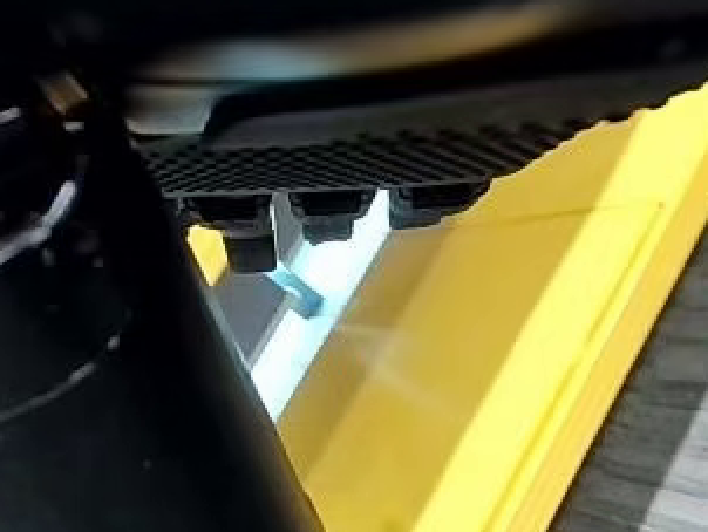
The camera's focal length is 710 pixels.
the depth at pixel (214, 111)?
Answer: 2.5 in
How far into the scene is pixel (676, 392), counting from the camera?
Answer: 31.0 in
Which is the more distant of pixel (125, 483) and pixel (704, 444)?
Answer: pixel (704, 444)
